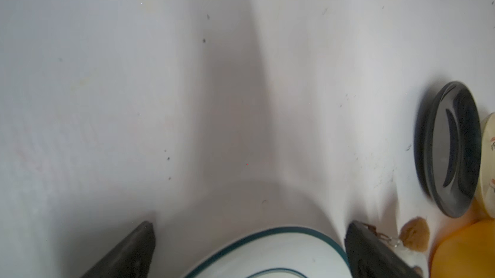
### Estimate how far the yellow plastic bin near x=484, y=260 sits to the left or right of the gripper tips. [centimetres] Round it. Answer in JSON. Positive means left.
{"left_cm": -24}

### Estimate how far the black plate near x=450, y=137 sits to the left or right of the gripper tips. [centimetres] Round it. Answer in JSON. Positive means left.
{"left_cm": -27}

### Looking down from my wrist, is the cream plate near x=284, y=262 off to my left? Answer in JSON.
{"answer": false}

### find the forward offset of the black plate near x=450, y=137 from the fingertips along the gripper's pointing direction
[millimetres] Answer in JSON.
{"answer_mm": 157}

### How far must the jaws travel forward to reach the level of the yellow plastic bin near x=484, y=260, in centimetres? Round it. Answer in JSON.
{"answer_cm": 6}

